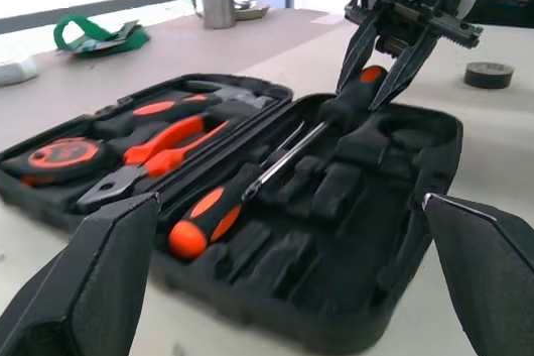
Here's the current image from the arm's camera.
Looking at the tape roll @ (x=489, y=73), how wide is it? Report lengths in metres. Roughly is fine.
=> 0.05 m
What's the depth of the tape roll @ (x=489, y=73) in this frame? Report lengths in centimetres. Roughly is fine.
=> 44 cm
